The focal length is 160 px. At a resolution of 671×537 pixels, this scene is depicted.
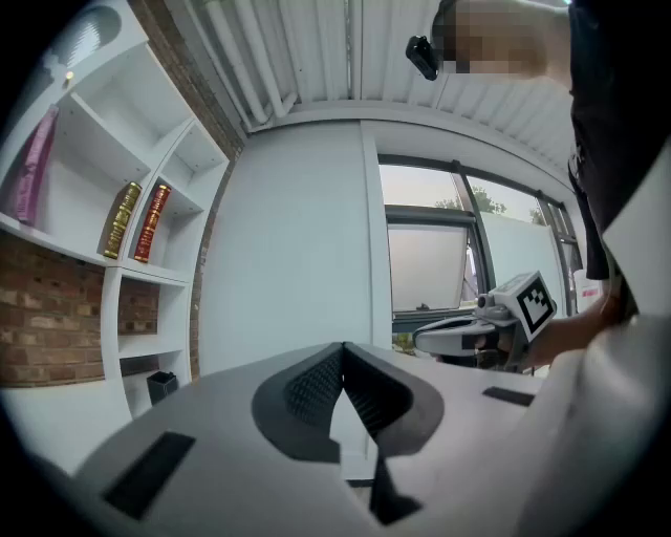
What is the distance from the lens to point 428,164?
1240 mm

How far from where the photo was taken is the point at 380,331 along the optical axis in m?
0.743

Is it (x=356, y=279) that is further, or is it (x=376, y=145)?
(x=376, y=145)

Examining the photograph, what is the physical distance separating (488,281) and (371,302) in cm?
98.5

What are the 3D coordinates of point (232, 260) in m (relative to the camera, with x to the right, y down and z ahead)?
(-0.657, -0.036, 0.865)

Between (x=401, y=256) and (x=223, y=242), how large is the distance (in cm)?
122.4

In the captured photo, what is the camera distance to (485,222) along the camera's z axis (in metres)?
1.121

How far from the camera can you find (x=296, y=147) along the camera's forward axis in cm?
104.6

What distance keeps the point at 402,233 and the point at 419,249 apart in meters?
0.181

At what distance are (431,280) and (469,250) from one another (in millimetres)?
488

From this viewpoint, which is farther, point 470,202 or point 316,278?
point 470,202

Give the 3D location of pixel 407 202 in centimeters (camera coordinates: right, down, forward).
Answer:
(54.2, -51.1, 117.1)

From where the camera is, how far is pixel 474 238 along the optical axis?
107.7 centimetres

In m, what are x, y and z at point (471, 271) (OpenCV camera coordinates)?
(1.116, 0.039, 1.126)

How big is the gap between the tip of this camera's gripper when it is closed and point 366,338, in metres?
0.712

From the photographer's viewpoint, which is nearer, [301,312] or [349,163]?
[301,312]

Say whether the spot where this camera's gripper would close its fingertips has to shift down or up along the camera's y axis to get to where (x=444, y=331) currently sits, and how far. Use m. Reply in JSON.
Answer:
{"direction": "down", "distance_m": 0.027}

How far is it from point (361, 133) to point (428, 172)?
0.705m

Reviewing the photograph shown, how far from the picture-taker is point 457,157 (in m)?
1.194

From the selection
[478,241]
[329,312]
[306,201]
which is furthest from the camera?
[478,241]

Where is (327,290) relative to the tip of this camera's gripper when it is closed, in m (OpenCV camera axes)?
(-0.069, 0.066, 0.693)

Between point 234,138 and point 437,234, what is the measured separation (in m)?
1.861

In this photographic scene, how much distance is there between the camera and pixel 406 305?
1.057 meters

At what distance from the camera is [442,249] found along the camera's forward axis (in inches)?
44.22

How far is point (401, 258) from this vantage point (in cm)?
111.8

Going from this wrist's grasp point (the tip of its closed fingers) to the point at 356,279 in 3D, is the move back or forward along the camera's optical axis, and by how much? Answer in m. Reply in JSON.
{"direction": "forward", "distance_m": 0.698}

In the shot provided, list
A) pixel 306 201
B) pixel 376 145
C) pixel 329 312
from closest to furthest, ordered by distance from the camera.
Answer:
pixel 329 312 < pixel 306 201 < pixel 376 145
